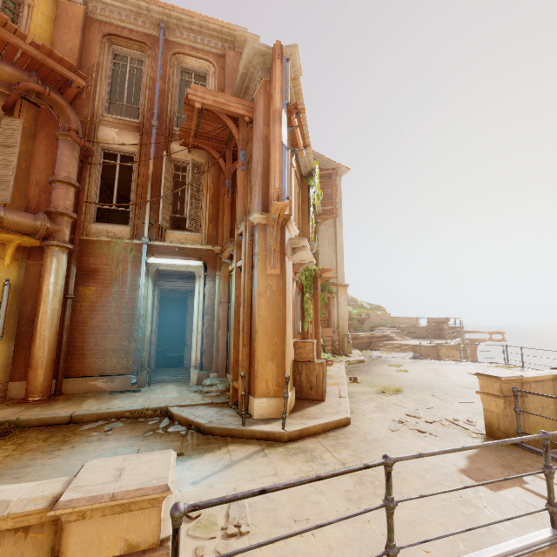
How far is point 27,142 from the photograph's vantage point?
321 inches

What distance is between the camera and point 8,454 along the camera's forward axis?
4.62 meters

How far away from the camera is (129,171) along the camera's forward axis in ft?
39.5

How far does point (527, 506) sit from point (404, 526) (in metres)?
1.70

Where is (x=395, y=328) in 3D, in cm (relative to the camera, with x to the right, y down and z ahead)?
(1181, 505, 2809)

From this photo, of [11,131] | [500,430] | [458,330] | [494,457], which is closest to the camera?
[494,457]

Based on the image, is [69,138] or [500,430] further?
[69,138]

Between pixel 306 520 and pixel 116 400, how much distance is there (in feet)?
19.7

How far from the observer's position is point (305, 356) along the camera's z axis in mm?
7559

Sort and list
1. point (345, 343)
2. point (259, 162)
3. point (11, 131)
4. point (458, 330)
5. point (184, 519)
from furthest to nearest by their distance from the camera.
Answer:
point (458, 330) > point (345, 343) > point (11, 131) > point (259, 162) > point (184, 519)

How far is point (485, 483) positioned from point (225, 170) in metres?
9.88

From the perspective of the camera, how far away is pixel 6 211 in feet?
22.0

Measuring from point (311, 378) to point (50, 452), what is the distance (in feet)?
17.8

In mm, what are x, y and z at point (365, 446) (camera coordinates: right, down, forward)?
(1560, 3005, 4969)

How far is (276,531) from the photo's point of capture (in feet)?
9.71

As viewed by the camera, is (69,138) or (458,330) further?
(458,330)

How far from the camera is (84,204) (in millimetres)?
8688

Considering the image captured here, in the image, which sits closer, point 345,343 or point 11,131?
point 11,131

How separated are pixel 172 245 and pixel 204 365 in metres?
3.98

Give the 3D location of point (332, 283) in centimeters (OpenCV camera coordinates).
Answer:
(344, 31, 1788)

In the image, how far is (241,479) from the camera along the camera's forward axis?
12.8 feet

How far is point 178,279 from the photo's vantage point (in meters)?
11.4

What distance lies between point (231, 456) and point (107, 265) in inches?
265
